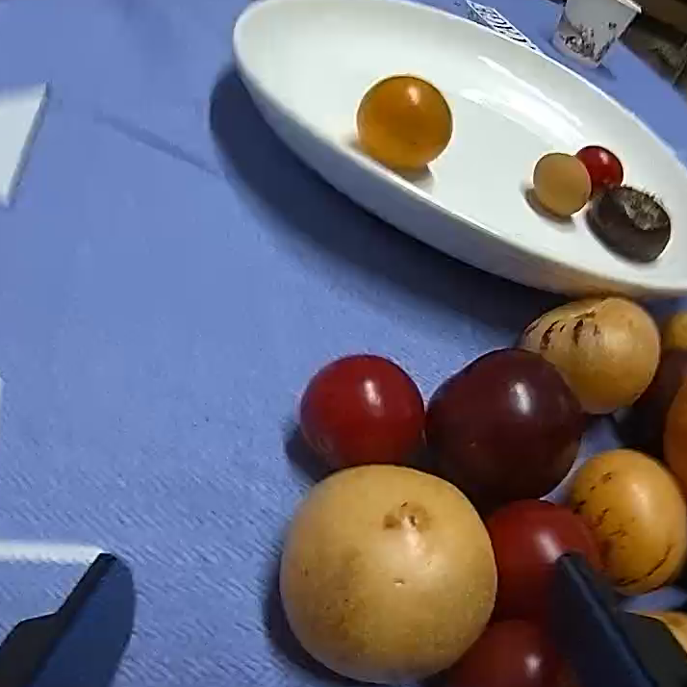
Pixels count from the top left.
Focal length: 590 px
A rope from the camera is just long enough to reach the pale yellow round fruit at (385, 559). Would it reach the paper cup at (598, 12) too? no
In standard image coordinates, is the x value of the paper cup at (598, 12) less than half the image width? no
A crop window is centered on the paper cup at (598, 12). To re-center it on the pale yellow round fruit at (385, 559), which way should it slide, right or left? left
